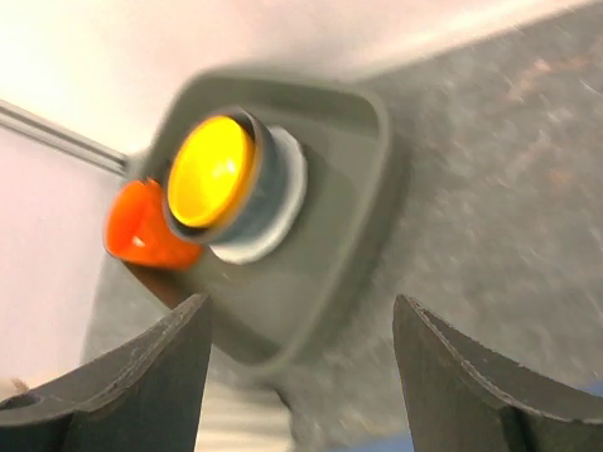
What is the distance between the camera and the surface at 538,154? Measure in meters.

0.352 meters

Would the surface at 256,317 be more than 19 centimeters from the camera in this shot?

yes

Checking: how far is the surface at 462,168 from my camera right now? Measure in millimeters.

390 millimeters

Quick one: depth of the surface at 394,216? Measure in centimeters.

41.0 centimeters

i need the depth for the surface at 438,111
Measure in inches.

16.6 inches

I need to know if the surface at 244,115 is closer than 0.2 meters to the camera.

no

